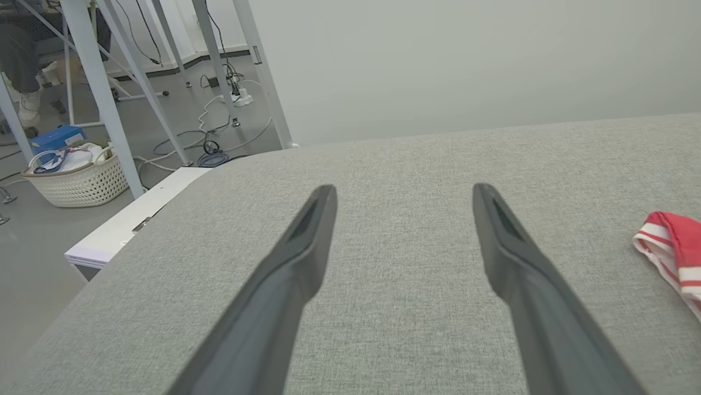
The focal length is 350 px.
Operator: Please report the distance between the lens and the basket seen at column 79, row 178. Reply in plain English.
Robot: The estimated depth of the basket seen at column 79, row 178 from the camera is 123.4cm.
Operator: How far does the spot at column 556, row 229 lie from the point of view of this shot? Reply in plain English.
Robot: The camera sees the spot at column 556, row 229 at a depth of 25.4cm.
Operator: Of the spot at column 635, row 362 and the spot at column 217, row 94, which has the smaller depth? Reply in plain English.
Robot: Between the spot at column 635, row 362 and the spot at column 217, row 94, the one closer to the camera is the spot at column 635, row 362.
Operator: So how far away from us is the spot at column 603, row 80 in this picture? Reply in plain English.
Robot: In this image, the depth of the spot at column 603, row 80 is roughly 55.8cm.
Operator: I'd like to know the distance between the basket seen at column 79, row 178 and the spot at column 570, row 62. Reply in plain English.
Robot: Straight-line distance, the basket seen at column 79, row 178 to the spot at column 570, row 62: 148.0cm.
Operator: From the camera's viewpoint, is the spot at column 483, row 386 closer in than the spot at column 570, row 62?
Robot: Yes.
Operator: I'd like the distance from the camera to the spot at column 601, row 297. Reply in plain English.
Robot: The spot at column 601, row 297 is at a depth of 20.4cm.
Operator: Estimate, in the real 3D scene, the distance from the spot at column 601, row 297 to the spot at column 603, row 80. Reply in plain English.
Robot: The Euclidean distance from the spot at column 601, row 297 to the spot at column 603, row 80 measures 53.9cm.
